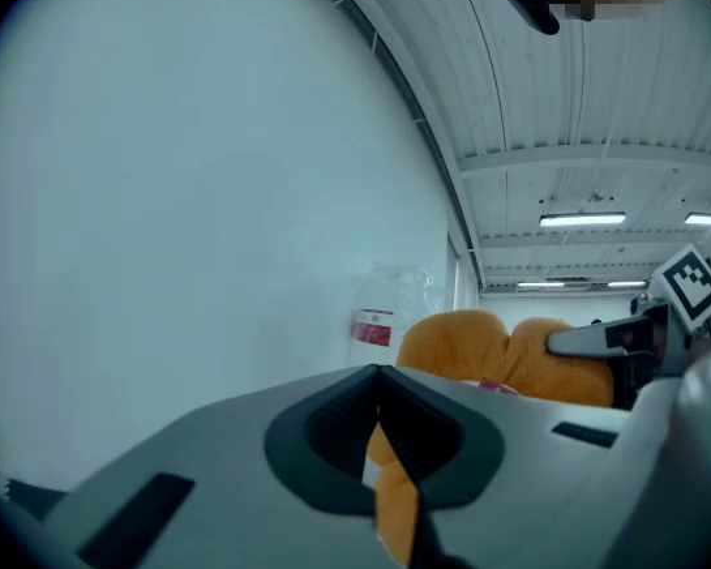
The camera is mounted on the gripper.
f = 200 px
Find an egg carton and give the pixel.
I can't see the egg carton here.
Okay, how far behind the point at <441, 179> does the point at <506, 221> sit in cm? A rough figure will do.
The depth gap between the point at <441, 179> and the farther point at <506, 221> is 56 centimeters.
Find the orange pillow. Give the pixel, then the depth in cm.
<502, 356>, 18 centimeters
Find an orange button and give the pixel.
This image doesn't seem to have an orange button in it.
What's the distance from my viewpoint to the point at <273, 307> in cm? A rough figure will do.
The point at <273, 307> appears at a camera distance of 47 centimeters.
